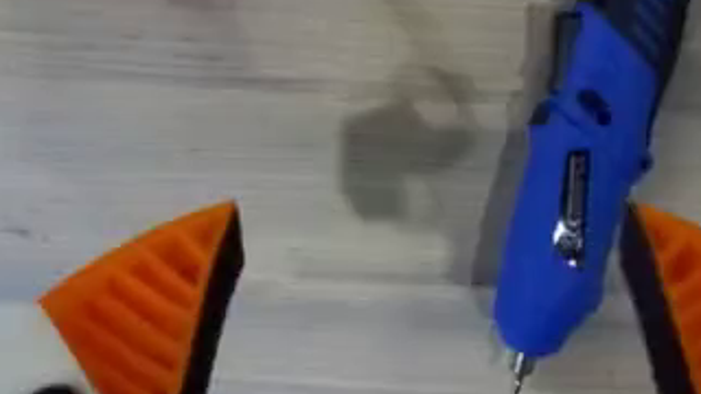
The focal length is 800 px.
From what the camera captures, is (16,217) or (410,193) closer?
(410,193)

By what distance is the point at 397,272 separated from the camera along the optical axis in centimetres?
38.8

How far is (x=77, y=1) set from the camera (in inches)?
14.92

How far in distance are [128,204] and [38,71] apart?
7.4 cm

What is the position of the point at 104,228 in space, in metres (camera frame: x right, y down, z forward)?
(-0.118, 0.015, 0.402)

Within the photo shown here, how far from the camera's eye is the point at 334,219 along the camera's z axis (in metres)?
0.387

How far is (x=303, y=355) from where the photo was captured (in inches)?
15.91

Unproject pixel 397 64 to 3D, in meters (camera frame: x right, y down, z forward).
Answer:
(0.022, -0.061, 0.366)

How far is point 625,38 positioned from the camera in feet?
1.031

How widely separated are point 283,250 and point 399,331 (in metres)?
0.069

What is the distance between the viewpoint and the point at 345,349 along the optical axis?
401 millimetres

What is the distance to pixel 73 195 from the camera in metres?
0.400

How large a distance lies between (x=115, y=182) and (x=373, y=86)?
5.24 inches

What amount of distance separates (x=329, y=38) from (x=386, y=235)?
0.096m

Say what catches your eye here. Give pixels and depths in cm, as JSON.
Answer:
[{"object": "blue screwdriver", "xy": [596, 138], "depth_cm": 32.2}]

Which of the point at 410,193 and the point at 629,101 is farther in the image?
the point at 410,193

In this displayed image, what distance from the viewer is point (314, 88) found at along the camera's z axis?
37.4 centimetres
